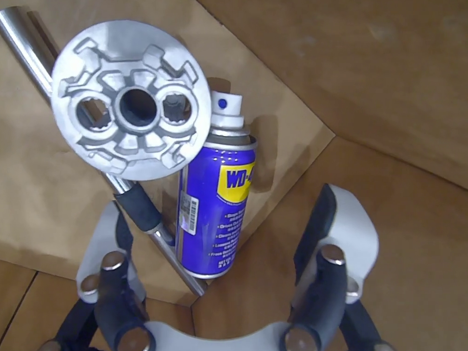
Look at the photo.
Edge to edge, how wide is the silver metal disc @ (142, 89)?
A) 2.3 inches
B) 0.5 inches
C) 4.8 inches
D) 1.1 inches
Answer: A) 2.3 inches
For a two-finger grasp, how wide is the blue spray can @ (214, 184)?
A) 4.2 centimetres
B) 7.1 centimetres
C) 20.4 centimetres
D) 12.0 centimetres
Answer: A) 4.2 centimetres
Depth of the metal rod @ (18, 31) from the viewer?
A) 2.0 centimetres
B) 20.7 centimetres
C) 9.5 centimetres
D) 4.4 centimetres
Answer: C) 9.5 centimetres
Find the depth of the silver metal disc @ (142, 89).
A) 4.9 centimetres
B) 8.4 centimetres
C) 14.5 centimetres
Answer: B) 8.4 centimetres
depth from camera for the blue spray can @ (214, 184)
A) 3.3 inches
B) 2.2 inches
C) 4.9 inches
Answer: C) 4.9 inches
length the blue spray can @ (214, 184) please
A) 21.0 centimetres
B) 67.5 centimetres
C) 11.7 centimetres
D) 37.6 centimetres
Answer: C) 11.7 centimetres
